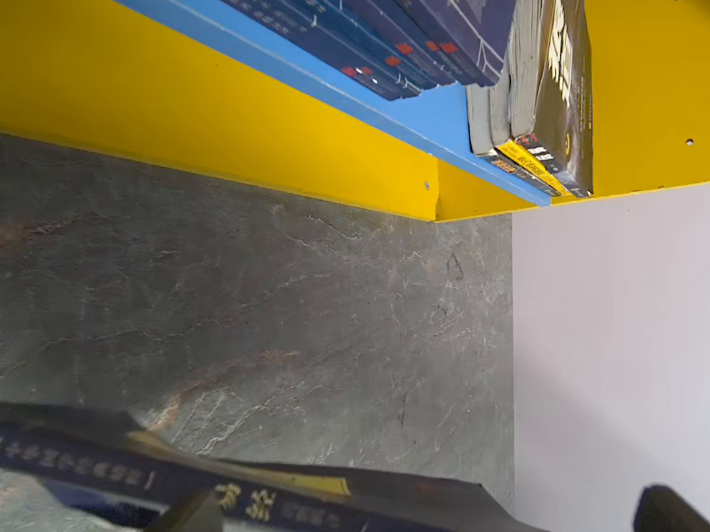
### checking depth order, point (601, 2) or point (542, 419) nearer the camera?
Point (601, 2)

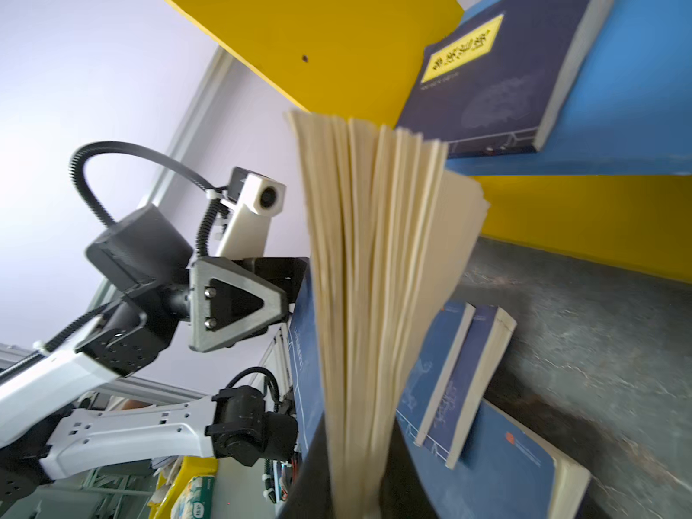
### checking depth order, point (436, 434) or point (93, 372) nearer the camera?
Point (436, 434)

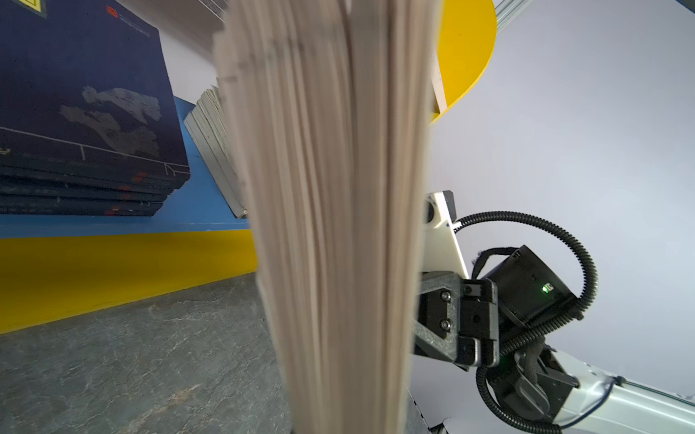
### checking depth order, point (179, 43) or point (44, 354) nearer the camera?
Point (44, 354)

